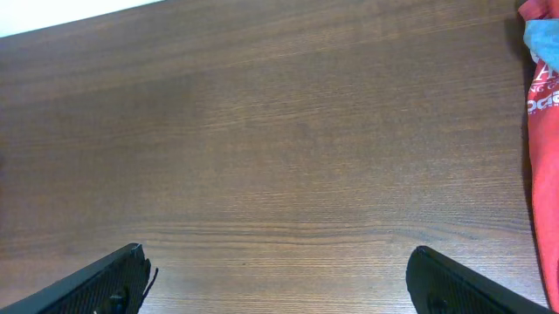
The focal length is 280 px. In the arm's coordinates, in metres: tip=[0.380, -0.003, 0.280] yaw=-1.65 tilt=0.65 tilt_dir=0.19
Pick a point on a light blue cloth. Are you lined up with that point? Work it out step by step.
Light blue cloth: at (543, 39)
Going straight down, the gripper lands at: (321, 224)
Offset right in the picture: about 0.263 m
Offset up in the picture: about 0.216 m
Picture right, in the arm's axes = (cos(yaw), sin(yaw)) = (cos(-1.65), sin(-1.65)) = (-0.079, -0.997)
Picture up, in the arm's axes = (-sin(yaw), cos(yaw)) = (0.997, -0.079)
Move = offset right * picture right + offset up * picture up = 0.263 * (-0.079, -0.997) + 0.216 * (0.997, -0.079) = (0.195, -0.279) m
Target = tip + move = (0.380, -0.003) + (0.195, -0.279) = (0.575, -0.282) m
Length of the move = sqrt(0.195^2 + (-0.279)^2) = 0.340 m
Lined up (within 0.02 m)? 0.340 >= 0.02, so no
